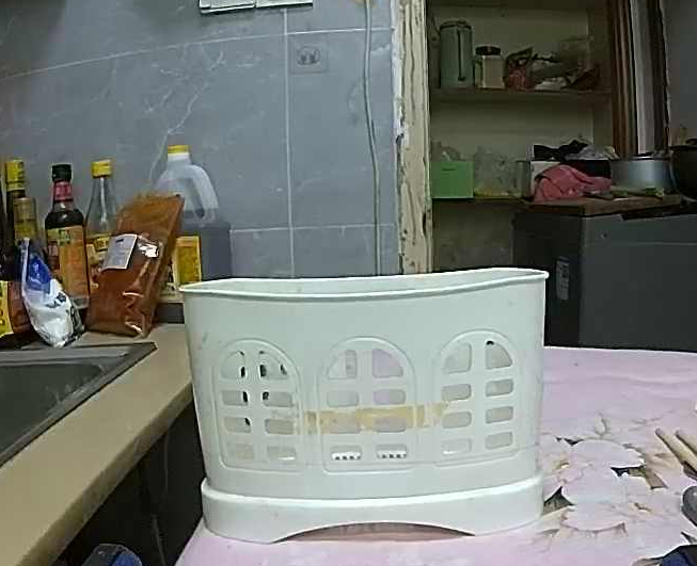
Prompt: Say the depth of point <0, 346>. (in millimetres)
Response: Point <0, 346> sits about 800 mm away.

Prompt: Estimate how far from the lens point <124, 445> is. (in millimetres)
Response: Close to 451 mm.

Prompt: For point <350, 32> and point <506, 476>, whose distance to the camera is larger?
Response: Point <350, 32> is further away.

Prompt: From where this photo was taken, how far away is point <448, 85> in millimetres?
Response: The camera is 2161 mm from point <448, 85>.

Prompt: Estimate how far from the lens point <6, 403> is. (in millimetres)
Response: 740 mm or so.

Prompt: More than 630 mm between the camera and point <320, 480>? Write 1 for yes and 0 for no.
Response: 0

